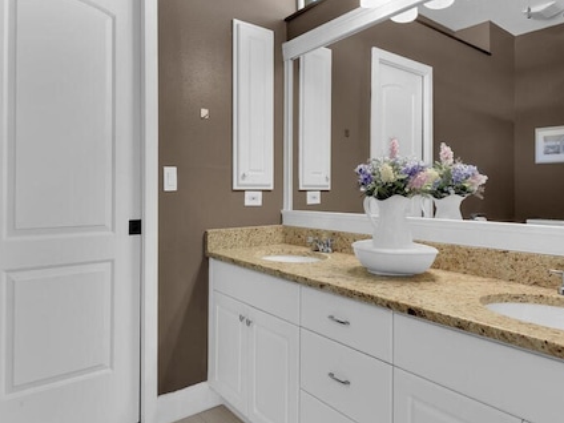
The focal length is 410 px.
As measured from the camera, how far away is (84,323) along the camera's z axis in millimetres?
1909

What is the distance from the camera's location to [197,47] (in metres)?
2.13

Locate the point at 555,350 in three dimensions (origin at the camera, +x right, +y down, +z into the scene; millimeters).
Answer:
(563, 284, 861)

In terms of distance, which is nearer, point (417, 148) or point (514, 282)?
point (514, 282)

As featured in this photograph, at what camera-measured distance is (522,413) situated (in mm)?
940

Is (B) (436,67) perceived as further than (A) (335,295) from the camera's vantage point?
Yes

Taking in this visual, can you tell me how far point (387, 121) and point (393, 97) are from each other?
116mm

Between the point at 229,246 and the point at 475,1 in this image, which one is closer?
the point at 475,1

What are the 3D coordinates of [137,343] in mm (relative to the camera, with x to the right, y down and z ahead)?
(-700, 637, 2055)

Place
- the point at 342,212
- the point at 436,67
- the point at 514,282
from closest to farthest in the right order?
1. the point at 514,282
2. the point at 436,67
3. the point at 342,212

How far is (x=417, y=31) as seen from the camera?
5.91ft

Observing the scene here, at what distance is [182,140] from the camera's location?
2103mm

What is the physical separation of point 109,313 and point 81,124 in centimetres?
88

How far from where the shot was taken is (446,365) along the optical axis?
1090mm

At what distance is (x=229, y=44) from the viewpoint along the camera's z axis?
224 centimetres

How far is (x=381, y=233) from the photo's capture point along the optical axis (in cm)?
162

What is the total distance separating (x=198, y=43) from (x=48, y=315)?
1.49 m

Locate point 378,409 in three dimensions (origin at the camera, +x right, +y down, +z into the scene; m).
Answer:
(0.29, 0.59, 1.28)

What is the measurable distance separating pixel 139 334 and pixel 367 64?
1.77 meters

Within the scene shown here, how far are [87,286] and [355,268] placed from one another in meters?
1.21

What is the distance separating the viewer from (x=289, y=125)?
8.08 feet

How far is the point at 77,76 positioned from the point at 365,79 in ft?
4.53

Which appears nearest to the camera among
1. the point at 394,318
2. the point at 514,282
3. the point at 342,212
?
the point at 394,318
